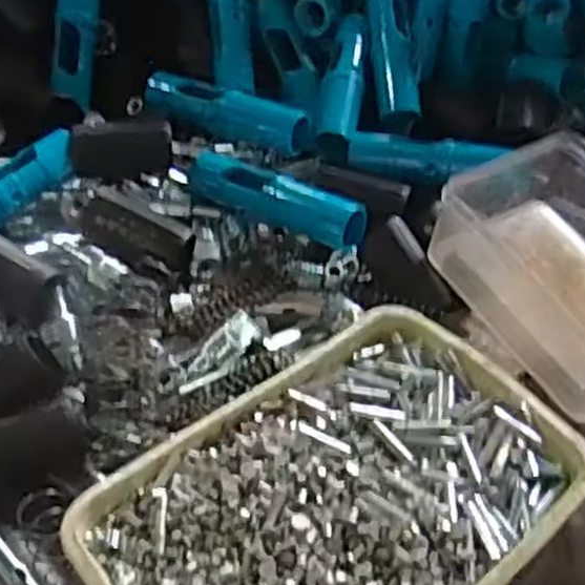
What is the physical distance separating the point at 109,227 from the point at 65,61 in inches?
7.61

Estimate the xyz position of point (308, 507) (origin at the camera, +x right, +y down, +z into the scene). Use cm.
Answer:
(0.7, 8.9, 34.0)

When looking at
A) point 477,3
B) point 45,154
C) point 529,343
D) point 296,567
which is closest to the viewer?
point 296,567

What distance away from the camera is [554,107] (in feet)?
1.945

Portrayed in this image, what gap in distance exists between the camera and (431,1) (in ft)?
2.065

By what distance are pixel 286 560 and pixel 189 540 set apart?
42mm

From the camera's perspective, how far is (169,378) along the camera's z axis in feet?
1.466

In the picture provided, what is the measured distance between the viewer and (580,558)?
0.383m

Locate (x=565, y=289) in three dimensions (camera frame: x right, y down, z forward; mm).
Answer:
(158, -2, 478)

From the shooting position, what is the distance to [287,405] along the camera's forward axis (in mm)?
391

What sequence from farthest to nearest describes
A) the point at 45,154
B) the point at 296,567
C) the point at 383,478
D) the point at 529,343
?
1. the point at 45,154
2. the point at 529,343
3. the point at 383,478
4. the point at 296,567

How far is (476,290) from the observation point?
18.73 inches

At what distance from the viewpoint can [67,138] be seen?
1.719 feet

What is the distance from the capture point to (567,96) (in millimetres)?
609

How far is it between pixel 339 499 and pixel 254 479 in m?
0.037

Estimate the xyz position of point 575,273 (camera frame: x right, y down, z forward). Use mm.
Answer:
(165, -11, 484)

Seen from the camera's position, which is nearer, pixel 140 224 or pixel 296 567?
pixel 296 567

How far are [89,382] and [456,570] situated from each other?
22.7cm

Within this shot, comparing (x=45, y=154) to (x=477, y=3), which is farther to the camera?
(x=477, y=3)

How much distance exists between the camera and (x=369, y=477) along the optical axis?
356 millimetres

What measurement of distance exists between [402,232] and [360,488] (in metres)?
0.200

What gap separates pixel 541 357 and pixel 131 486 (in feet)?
0.755

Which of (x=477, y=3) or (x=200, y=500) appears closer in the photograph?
(x=200, y=500)
